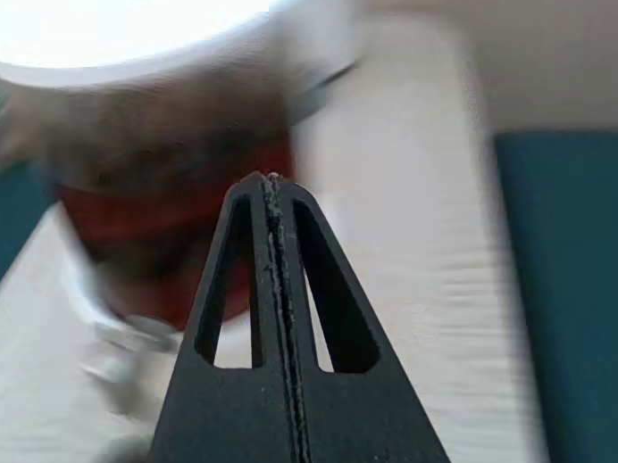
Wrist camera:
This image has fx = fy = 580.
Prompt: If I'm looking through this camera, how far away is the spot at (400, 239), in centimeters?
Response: 75.8 centimeters

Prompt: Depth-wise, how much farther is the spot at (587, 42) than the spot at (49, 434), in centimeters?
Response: 69.2 centimeters

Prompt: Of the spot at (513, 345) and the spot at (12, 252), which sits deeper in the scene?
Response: The spot at (12, 252)

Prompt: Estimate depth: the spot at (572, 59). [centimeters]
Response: 130.5 centimeters

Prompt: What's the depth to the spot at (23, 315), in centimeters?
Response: 71.2 centimeters

